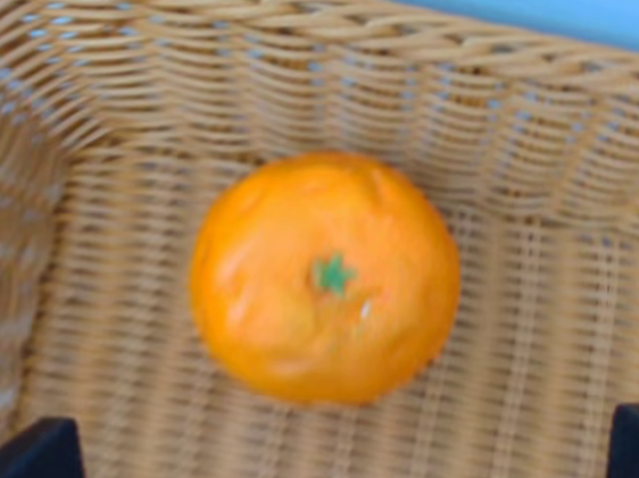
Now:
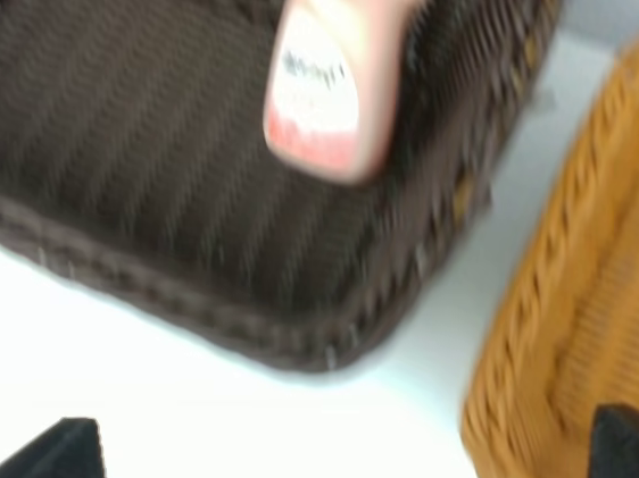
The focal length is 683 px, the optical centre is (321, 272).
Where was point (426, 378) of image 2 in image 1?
out of view
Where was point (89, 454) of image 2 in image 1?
on the gripper
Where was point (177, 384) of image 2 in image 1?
out of view
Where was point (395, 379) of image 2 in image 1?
out of view
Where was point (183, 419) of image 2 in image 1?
out of view
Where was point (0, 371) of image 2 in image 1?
out of view
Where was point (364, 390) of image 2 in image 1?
out of view
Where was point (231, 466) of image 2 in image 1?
out of view
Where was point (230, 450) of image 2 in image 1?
out of view
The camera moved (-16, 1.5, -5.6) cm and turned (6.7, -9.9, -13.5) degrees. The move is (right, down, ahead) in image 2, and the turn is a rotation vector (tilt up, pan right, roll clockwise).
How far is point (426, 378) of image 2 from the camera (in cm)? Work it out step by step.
In image 1: out of view, so can't triangulate
Depth ≈ 29.8 cm
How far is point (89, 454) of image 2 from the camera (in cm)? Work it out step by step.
In image 1: it moves with the camera, so can't triangulate
Depth ≈ 11.3 cm
